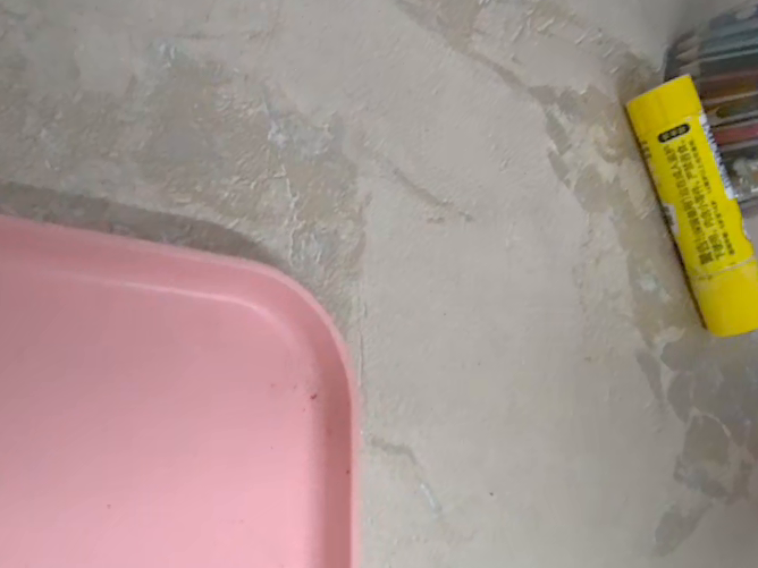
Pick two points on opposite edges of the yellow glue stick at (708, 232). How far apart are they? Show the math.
True span ~ 9.5 cm
Edge pixels: (657, 89), (745, 332)
Span in the image = sqrt((745 - 657)**2 + (332 - 89)**2) = 258 px
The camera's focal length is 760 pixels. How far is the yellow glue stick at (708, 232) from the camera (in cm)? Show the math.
Distance = focal length * true span / span in the image = 760 * 9.5 / 258 = 28.0 cm
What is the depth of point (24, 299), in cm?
17.4
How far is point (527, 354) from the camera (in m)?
0.26
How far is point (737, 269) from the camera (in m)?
0.29
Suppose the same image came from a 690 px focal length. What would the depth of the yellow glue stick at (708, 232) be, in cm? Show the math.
Distance = focal length * true span / span in the image = 690 * 9.5 / 258 = 25.4 cm
